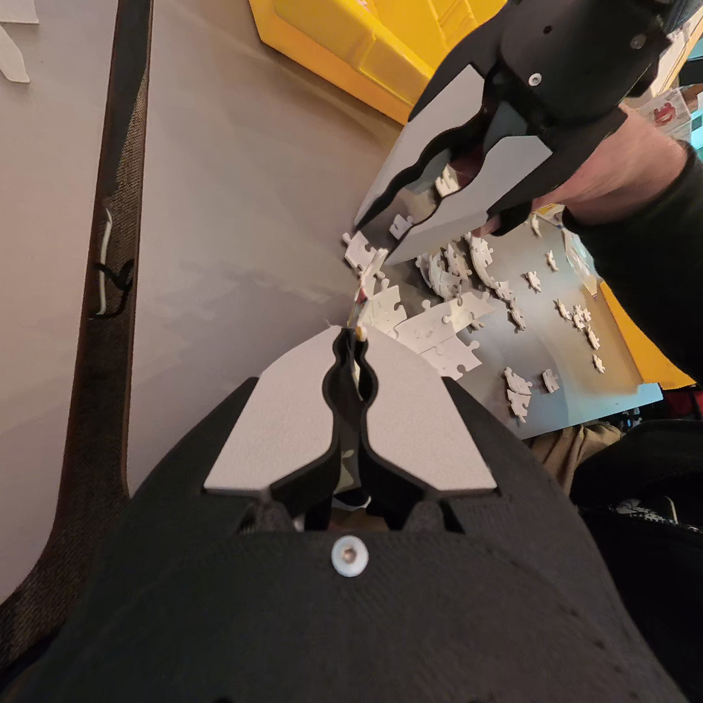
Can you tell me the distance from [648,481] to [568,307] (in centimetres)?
30.0

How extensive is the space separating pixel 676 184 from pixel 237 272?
0.294m

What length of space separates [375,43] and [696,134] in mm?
2936

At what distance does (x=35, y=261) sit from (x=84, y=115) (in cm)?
7.5

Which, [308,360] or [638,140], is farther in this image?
[638,140]

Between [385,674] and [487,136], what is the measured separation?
0.759ft

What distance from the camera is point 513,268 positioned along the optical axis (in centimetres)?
37.9

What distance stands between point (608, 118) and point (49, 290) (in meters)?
0.256

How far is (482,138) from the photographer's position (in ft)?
0.614

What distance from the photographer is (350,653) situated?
39mm

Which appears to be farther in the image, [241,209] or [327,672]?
[241,209]

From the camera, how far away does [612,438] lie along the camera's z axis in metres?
0.415

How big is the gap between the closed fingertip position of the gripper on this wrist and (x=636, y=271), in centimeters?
26.6

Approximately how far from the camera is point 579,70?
144 millimetres

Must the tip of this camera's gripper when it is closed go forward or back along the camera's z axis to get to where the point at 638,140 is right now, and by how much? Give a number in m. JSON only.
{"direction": "forward", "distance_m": 0.039}

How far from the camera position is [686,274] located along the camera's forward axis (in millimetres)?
229

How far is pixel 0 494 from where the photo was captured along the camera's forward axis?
0.283 ft

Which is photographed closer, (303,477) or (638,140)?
(303,477)

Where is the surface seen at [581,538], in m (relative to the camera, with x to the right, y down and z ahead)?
(0.043, 0.035, 0.055)

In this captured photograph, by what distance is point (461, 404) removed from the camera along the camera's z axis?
0.277ft

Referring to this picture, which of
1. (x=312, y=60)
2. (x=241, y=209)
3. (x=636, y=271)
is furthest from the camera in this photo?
(x=636, y=271)

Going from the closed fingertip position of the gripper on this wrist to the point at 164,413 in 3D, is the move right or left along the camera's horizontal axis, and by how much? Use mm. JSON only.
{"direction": "left", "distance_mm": 68}

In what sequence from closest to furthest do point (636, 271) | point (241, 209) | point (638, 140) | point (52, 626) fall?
point (52, 626) < point (241, 209) < point (638, 140) < point (636, 271)

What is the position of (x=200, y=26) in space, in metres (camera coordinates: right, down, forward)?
(-0.087, -0.187, 0.170)

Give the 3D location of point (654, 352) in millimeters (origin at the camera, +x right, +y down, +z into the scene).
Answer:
(682, 3, 665)

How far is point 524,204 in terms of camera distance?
0.597ft

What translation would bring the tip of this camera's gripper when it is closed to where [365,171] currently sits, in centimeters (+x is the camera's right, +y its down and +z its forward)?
(1.1, -13.1, 8.8)
